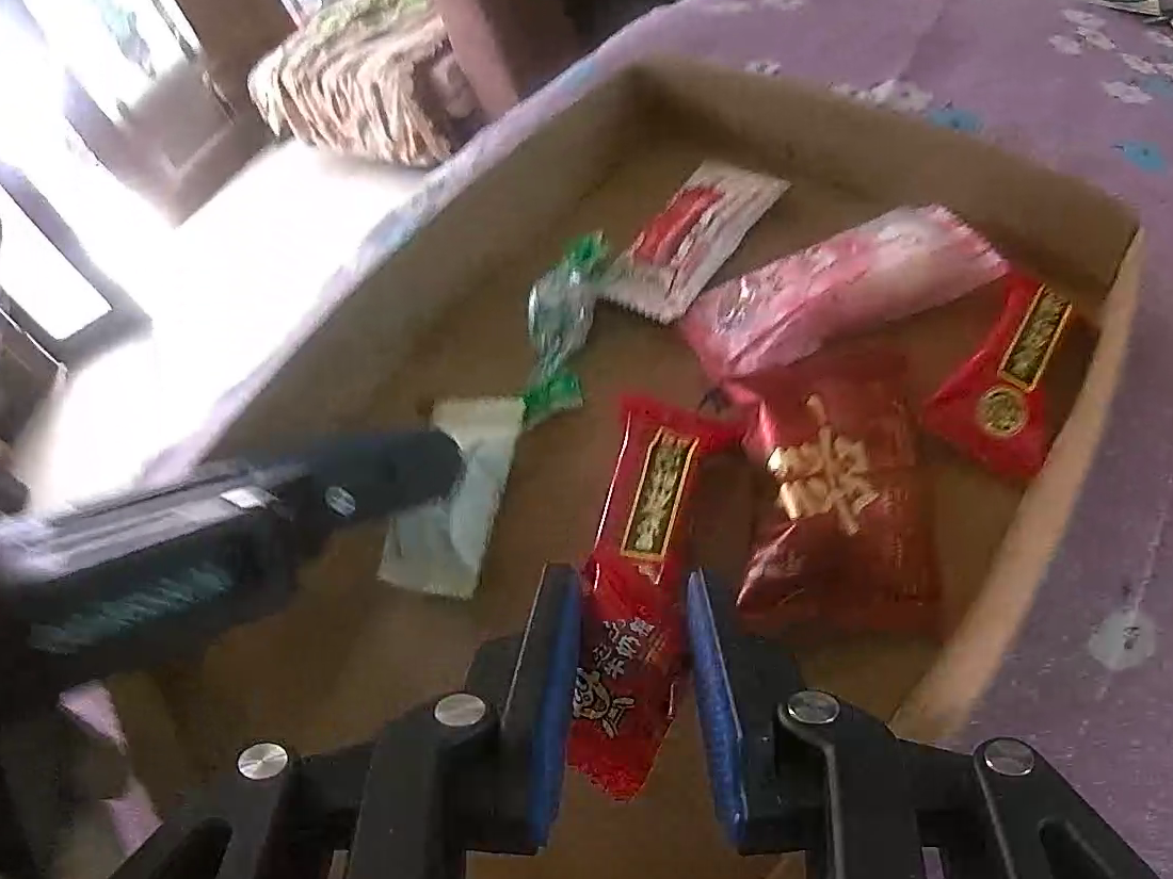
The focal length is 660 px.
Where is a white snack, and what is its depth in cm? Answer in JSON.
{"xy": [452, 503], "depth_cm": 17.2}
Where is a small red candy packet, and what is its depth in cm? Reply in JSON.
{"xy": [628, 673], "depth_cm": 11.3}
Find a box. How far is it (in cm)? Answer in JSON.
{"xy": [1081, 428], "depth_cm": 12.4}
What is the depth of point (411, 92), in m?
1.391
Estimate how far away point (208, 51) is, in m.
2.095
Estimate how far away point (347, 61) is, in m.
1.589
